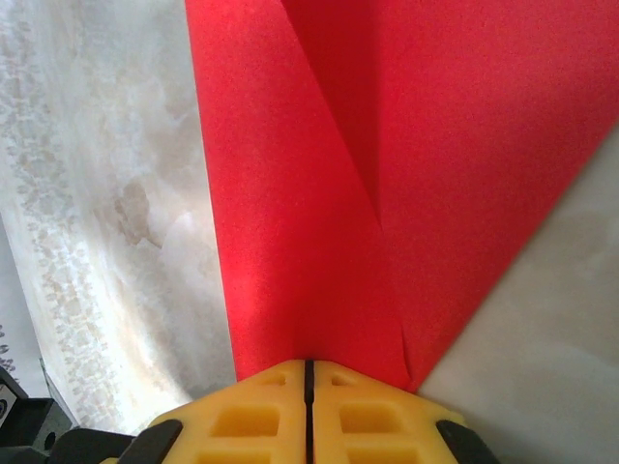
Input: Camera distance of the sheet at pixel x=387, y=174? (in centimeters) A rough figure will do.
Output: Around 7 centimeters.
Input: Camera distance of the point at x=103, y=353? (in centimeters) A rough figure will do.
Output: Around 27 centimeters.
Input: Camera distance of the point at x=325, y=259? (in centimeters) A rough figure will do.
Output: Around 8 centimeters.
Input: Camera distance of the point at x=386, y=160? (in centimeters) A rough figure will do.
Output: Around 7 centimeters.
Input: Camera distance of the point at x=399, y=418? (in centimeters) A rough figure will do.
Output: Around 7 centimeters.
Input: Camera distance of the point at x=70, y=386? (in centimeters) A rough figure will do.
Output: Around 44 centimeters.
